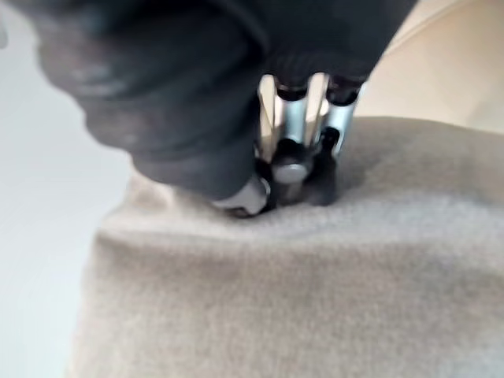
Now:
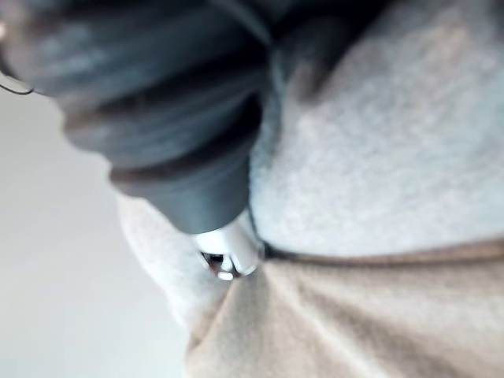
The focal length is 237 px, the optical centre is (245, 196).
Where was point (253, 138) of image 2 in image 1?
moved
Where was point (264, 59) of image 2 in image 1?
moved
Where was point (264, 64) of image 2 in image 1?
moved
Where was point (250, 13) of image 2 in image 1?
moved
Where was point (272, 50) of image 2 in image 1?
moved
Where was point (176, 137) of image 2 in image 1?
moved
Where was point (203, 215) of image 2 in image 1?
moved
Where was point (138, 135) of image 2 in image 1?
moved
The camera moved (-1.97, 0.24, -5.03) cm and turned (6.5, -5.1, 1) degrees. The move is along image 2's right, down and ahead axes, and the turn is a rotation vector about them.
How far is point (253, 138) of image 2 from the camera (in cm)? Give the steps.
In image 1: it moved, so can't triangulate
Depth ≈ 6.6 cm
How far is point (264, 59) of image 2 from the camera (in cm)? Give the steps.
In image 1: it moved, so can't triangulate
Depth ≈ 6.5 cm
